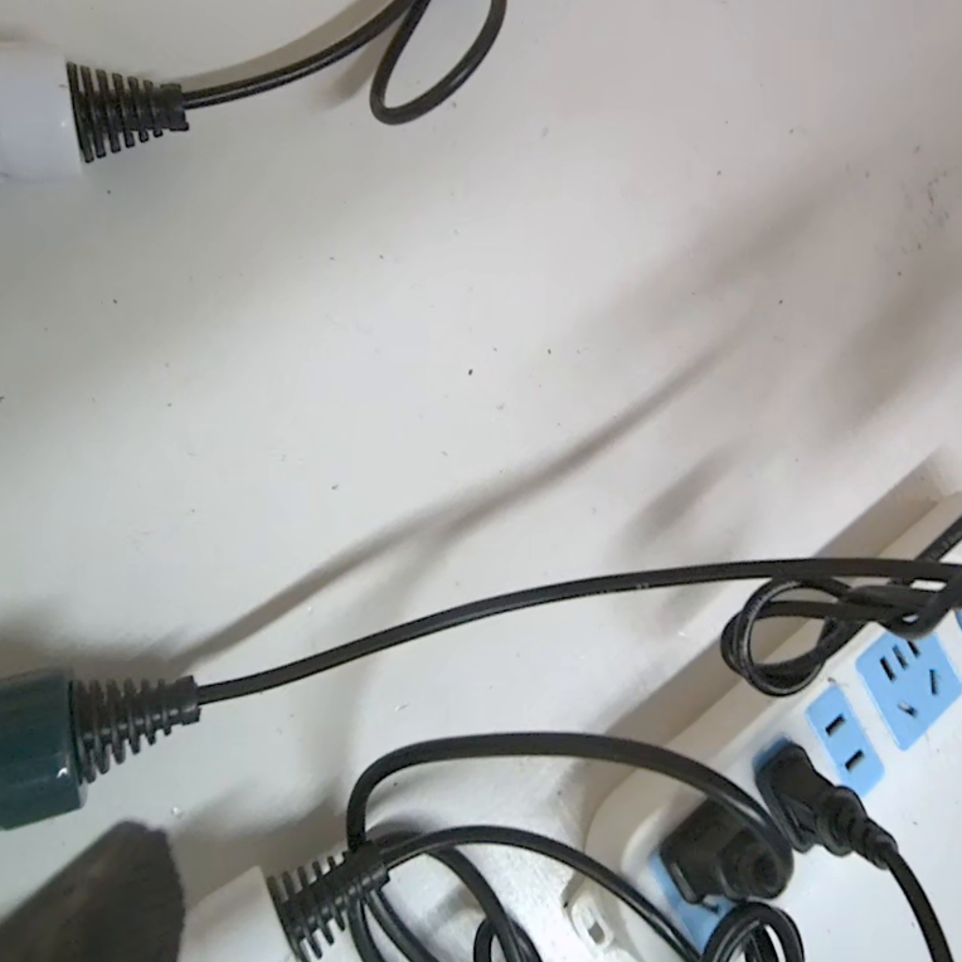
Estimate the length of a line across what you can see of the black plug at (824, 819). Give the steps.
Physical size: about 3.8 cm
Endpoints: (764, 759), (861, 856)
Apparent size = sqrt((861 - 764)^2 + (856 - 759)^2) = 137 px
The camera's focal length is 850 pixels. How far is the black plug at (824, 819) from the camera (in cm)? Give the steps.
Depth = focal length * physical size / apparent size = 850 * 3.8 / 137 = 23.6 cm
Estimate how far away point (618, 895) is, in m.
0.24
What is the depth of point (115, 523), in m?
0.23
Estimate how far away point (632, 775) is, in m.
0.27
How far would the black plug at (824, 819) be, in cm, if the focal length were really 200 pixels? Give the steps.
Depth = focal length * physical size / apparent size = 200 * 3.8 / 137 = 5.5 cm
